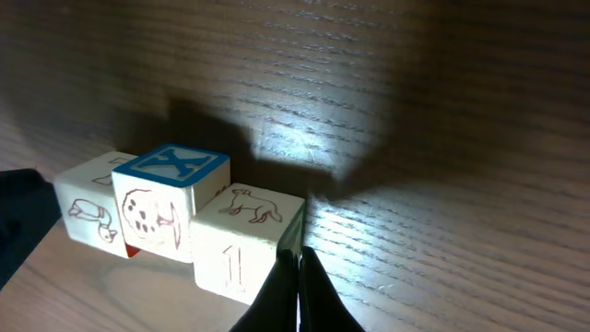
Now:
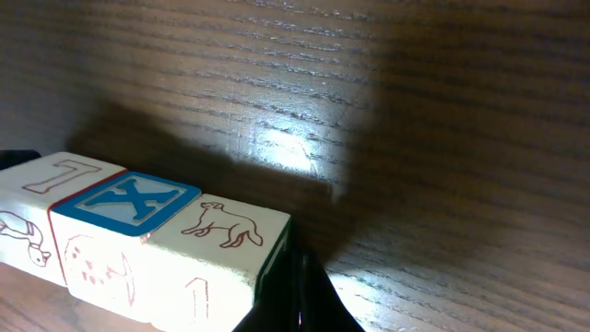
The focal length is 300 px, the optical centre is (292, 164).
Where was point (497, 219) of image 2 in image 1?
[453, 195]
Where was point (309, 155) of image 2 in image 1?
[307, 145]
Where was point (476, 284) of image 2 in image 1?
[438, 248]
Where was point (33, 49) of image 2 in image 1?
[77, 55]
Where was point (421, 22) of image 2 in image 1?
[393, 43]
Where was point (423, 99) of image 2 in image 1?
[395, 102]
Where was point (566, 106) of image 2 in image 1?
[499, 109]
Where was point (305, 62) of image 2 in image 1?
[304, 71]
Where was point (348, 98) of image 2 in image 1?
[337, 100]
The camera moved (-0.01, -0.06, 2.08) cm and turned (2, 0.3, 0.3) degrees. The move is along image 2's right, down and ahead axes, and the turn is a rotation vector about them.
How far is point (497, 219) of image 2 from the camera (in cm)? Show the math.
Same point in image 1: (453, 195)
Lens distortion: small
Without the rotation = (453, 195) rotated by (-2, -0.3, -0.3) degrees = (452, 205)
Disparity in x = 452 - 497 = -45 px
Pixels from centre = 452 - 292 = 160 px
Depth = (focal length * move right - pixels from centre * move ahead) / disparity = (300 * (-0.01) - 160 * 2.08) / (-45) = (-3 - 332.8) / (-45) = -335.8 / (-45) = 7.5 cm
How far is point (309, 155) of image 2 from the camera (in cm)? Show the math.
Same point in image 1: (307, 145)
Lens distortion: small
Without the rotation = (307, 145) rotated by (-2, -0.3, -0.3) degrees = (305, 155)
Disparity in x = 305 - 309 = -4 px, too small to triangulate
Depth by eye: about 8.3 cm
